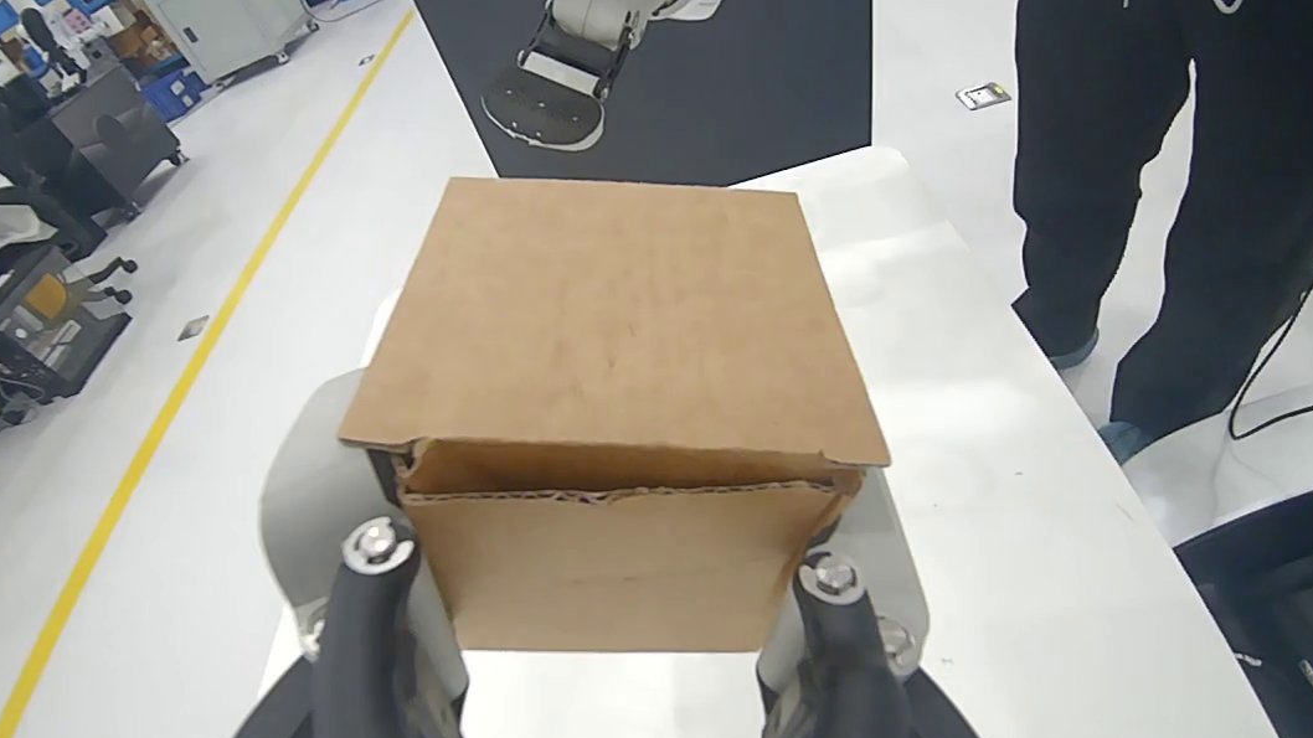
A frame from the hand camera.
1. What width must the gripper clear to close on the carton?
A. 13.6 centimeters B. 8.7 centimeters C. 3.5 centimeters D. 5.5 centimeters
B
